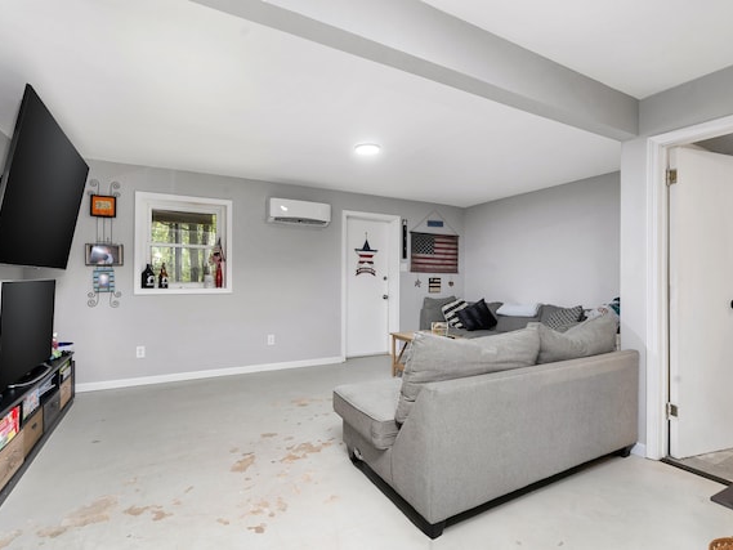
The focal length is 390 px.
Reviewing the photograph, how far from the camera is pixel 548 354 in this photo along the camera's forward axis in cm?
214

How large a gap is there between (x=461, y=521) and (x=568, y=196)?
414cm

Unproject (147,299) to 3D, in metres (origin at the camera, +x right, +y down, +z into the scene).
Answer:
(-2.30, 0.26, 4.07)

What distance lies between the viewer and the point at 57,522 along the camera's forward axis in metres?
1.81

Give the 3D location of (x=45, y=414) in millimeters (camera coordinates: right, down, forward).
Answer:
(-2236, 968, 2688)

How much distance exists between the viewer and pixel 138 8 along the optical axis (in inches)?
67.3

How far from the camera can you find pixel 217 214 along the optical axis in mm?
4539

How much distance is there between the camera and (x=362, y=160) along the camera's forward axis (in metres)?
3.83

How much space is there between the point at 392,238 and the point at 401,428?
4.05m

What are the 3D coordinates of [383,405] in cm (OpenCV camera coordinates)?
(9, 70, 209)

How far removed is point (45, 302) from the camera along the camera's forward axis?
9.12 feet

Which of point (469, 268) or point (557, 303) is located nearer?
point (557, 303)

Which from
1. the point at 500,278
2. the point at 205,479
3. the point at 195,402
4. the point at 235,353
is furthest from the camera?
the point at 500,278

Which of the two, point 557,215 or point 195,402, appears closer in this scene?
point 195,402

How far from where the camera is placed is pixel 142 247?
407 centimetres

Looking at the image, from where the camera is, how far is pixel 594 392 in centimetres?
221

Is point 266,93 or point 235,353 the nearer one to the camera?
point 266,93

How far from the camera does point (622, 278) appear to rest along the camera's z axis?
263 centimetres

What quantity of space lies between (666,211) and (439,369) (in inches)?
75.0

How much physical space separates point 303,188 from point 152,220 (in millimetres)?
1748

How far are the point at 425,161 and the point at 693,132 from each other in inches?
82.7

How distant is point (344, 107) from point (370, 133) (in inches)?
19.8

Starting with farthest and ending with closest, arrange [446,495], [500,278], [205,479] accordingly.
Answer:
[500,278] > [205,479] > [446,495]
